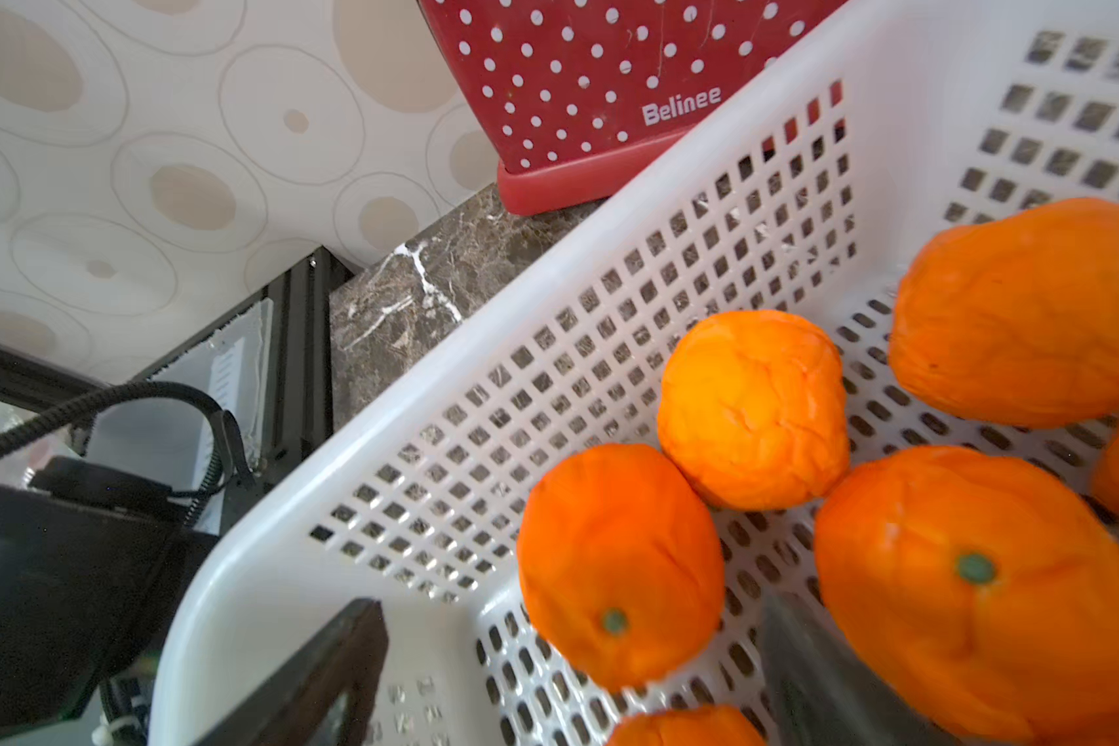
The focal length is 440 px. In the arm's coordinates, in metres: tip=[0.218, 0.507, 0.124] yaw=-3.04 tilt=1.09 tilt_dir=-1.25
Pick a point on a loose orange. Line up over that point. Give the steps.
Loose orange: at (616, 564)
Spot straight below the gripper: (616, 632)
Offset right in the image ≈ 0.003 m
Offset up in the image ≈ 0.015 m
Image right, in the arm's axes = (cos(yaw), sin(yaw)) = (cos(-3.04), sin(-3.04)) = (-0.995, -0.101)
Image up, in the arm's axes = (-sin(yaw), cos(yaw)) = (0.101, -0.995)
Move = offset right × image right + offset up × image up = 0.003 × (-0.995, -0.101) + 0.015 × (0.101, -0.995) = (-0.001, -0.015) m
Goal = tip + move = (0.218, 0.507) + (-0.001, -0.015) = (0.217, 0.492) m
Length of the move = √((-0.001)² + (-0.015)²) = 0.015 m
Lined up before the move (within 0.02 m)? 0.015 < 0.02, so yes
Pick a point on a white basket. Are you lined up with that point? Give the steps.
White basket: at (417, 386)
Spot straight below the gripper: (616, 632)
Offset right in the image ≈ -0.055 m
Offset up in the image ≈ 0.065 m
Image right, in the arm's axes = (cos(yaw), sin(yaw)) = (cos(-3.04), sin(-3.04)) = (-0.995, -0.101)
Image up, in the arm's axes = (-sin(yaw), cos(yaw)) = (0.101, -0.995)
Move = offset right × image right + offset up × image up = -0.055 × (-0.995, -0.101) + 0.065 × (0.101, -0.995) = (0.061, -0.059) m
Goal = tip + move = (0.218, 0.507) + (0.061, -0.059) = (0.279, 0.448) m
Length of the move = √(0.061² + (-0.059)²) = 0.085 m
Lined up (within 0.02 m)? 0.085 ≥ 0.02, so no
